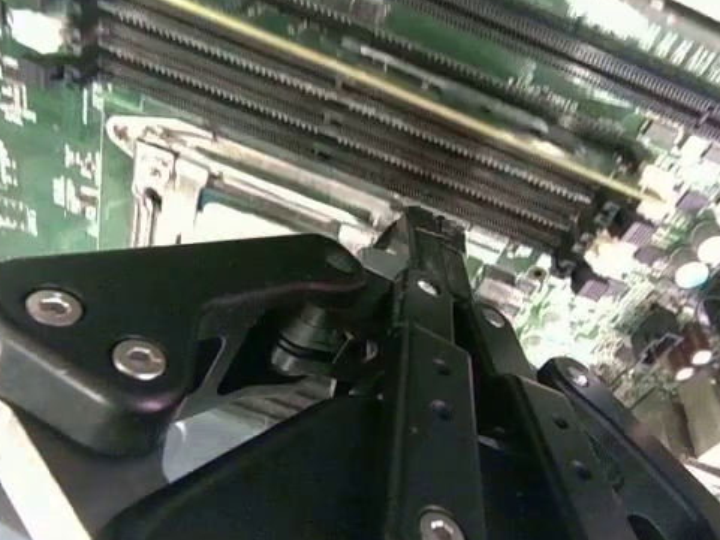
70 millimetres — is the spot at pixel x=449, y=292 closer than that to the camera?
no
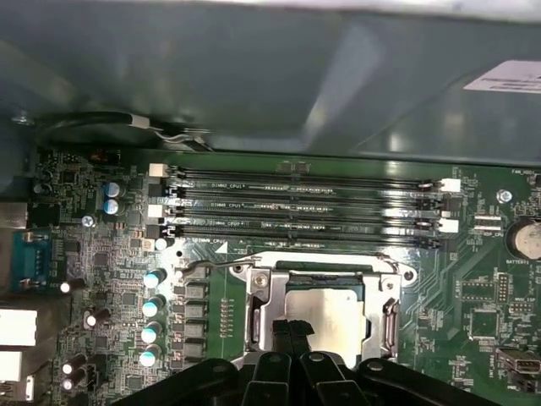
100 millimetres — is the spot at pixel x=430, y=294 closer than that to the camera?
no
